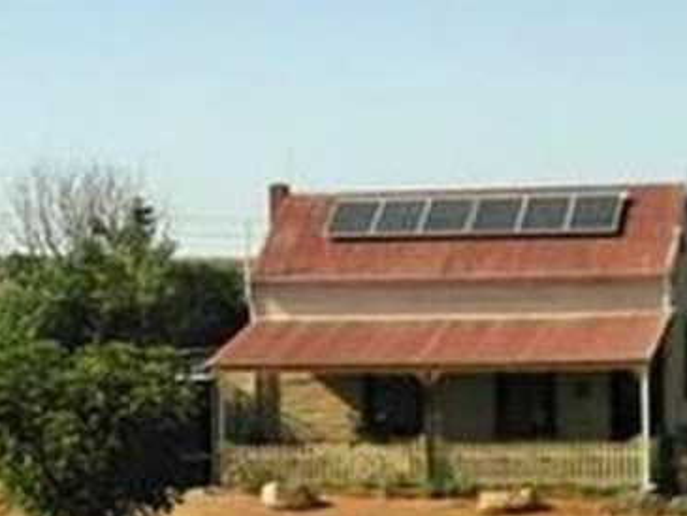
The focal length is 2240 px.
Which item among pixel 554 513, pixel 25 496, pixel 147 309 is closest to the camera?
pixel 25 496

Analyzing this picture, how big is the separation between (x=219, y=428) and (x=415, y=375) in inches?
160

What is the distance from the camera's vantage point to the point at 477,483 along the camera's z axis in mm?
42053

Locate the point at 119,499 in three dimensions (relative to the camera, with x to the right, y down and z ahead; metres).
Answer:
(-3.11, 3.35, 30.94)

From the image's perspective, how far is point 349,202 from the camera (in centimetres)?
4742

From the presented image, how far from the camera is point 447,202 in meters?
46.9

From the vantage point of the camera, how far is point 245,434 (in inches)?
1760

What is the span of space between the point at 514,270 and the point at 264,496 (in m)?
6.90

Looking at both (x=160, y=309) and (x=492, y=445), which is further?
(x=160, y=309)

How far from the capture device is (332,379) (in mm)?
44889

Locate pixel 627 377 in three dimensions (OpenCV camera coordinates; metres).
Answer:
(5.51, 2.32, 43.40)

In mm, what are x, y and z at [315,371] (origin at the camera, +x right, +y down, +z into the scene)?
(-549, 2212, 43388)

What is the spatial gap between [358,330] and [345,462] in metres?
2.95

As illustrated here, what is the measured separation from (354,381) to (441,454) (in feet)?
10.3

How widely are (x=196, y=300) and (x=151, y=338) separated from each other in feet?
25.4

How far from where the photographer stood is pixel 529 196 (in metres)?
46.4

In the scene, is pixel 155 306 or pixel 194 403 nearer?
pixel 194 403

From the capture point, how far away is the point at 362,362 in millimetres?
42772

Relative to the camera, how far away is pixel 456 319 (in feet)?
146

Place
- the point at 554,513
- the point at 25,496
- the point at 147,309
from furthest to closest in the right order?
the point at 147,309
the point at 554,513
the point at 25,496

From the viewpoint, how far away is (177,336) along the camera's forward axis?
2279 inches

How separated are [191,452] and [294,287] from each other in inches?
497

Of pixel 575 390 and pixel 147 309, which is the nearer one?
pixel 575 390
